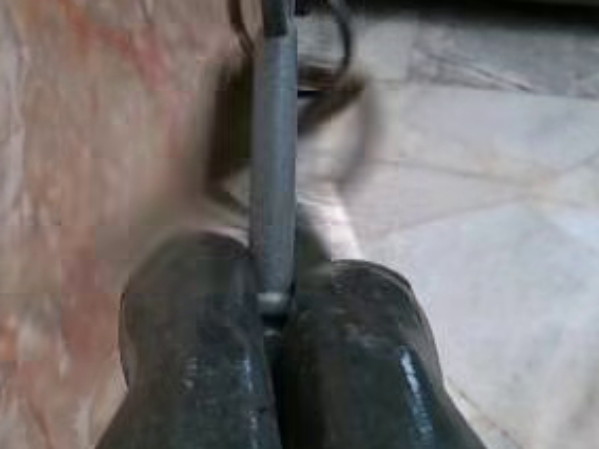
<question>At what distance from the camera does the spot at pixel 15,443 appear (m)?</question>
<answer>It's roughly 0.578 m from the lens.</answer>
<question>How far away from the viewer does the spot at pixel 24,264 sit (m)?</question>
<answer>0.570 m from the camera.</answer>
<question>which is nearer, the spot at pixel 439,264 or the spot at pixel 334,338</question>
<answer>That's the spot at pixel 334,338.</answer>
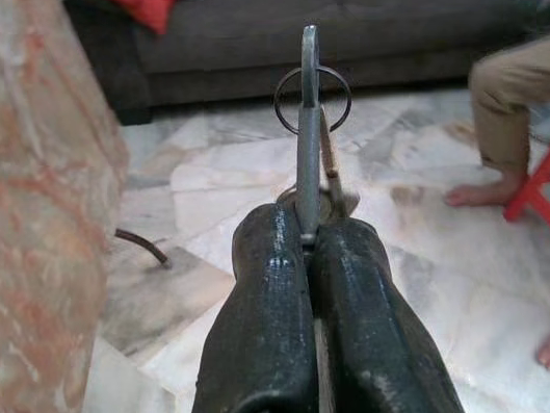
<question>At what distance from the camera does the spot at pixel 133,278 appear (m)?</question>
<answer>It's roughly 1.087 m from the lens.</answer>
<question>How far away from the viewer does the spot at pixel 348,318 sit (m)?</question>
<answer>0.063 m from the camera.</answer>
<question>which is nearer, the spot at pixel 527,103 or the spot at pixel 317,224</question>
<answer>That's the spot at pixel 317,224.</answer>
